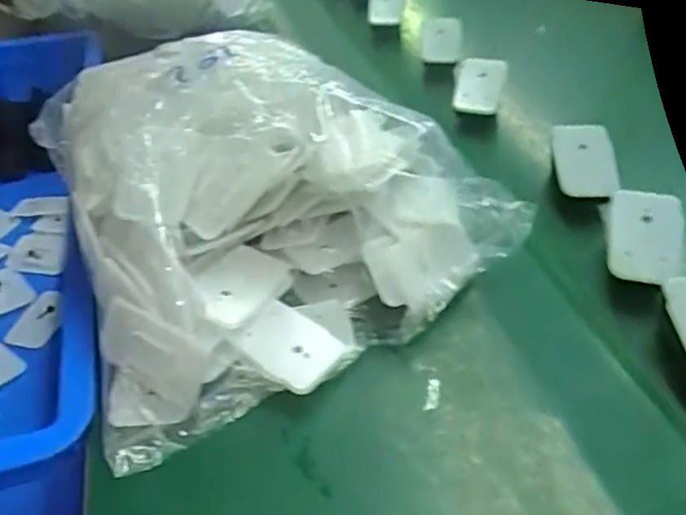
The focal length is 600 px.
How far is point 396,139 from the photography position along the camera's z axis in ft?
1.22

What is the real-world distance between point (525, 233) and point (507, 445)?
134 millimetres

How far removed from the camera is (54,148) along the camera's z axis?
0.49m

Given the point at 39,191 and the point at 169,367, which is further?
the point at 39,191

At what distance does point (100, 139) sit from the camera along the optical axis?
36.2 cm

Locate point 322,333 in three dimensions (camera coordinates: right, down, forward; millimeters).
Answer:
(-12, 44, 346)

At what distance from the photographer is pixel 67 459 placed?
0.33m

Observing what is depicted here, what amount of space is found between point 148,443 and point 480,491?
0.17 metres

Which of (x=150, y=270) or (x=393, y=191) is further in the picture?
(x=393, y=191)

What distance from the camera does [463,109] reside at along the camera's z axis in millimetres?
518

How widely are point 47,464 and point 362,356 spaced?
18.6cm

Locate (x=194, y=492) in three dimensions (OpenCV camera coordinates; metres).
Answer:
(-0.075, 0.118, 0.300)

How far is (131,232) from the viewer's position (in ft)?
1.15

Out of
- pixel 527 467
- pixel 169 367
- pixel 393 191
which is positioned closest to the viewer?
pixel 527 467

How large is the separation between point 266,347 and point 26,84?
51.8cm

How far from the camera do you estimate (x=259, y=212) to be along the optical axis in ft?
1.28

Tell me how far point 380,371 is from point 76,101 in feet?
0.98

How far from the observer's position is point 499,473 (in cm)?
29.5

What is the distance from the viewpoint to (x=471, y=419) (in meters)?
0.32

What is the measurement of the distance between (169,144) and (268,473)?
19.5 centimetres

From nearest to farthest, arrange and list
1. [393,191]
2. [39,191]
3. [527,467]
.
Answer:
1. [527,467]
2. [393,191]
3. [39,191]

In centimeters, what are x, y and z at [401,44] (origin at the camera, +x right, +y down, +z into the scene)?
(6.9, -25.1, 70.4)

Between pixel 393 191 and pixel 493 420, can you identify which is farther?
pixel 393 191
